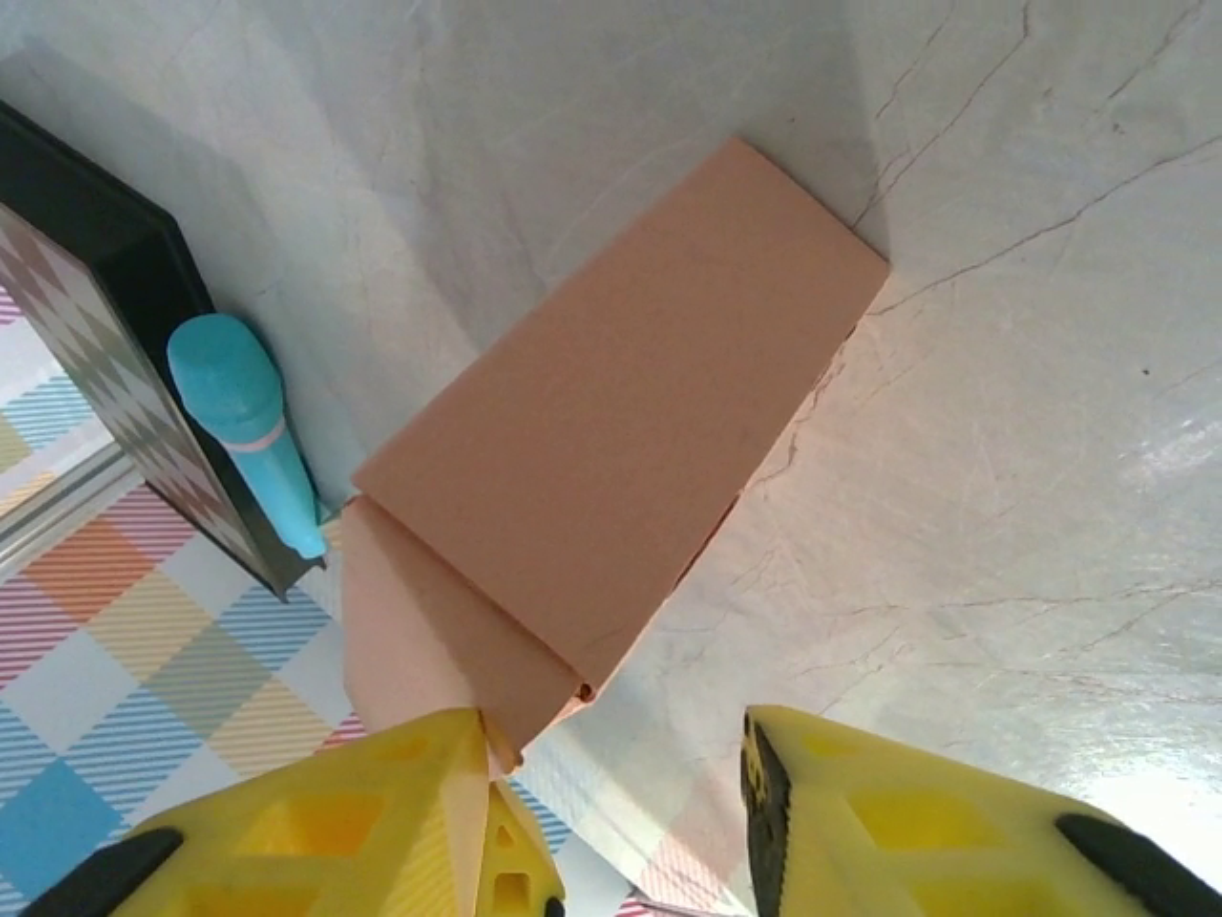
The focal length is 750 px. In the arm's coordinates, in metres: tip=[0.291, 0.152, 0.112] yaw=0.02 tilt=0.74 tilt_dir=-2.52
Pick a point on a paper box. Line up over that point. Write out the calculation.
Paper box: pixel (579, 467)
Going straight down, the gripper lands at: (926, 323)
Error right in the image ≈ -0.022 m
Error up in the image ≈ 0.017 m (measured parallel to the ground, though from here the point appears below the landing spot)
Image right, in the arm's axes = (cos(yaw), sin(yaw)) = (cos(0.02), sin(0.02)) = (1.000, 0.020)
Image up, in the arm's axes = (-sin(yaw), cos(yaw)) = (-0.020, 1.000)
Move = error right × image right + error up × image up = -0.022 × (1.000, 0.020) + 0.017 × (-0.020, 1.000) = (-0.022, 0.017) m
Goal = tip + move = (0.291, 0.152) + (-0.022, 0.017) = (0.269, 0.169) m
Distance to move = √((-0.022)² + 0.017²) = 0.028 m
Lined up before moving (within 0.02 m)? 0.028 ≥ 0.02, so no
